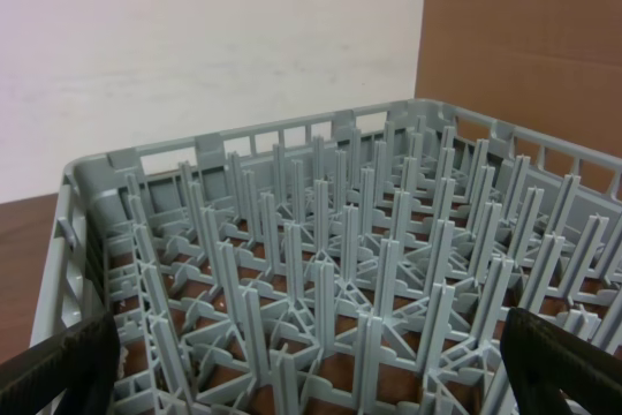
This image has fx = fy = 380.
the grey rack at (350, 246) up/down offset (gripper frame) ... down by 97 mm
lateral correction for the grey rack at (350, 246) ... right
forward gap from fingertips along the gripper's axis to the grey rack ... 212 mm
